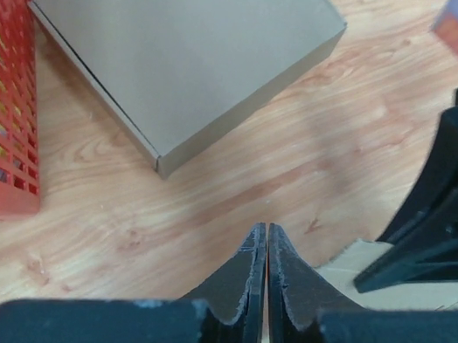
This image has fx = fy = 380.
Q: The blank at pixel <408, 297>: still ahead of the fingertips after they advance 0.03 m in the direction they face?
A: no
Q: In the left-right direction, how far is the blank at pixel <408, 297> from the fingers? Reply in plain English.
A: Should be 0.09 m right.
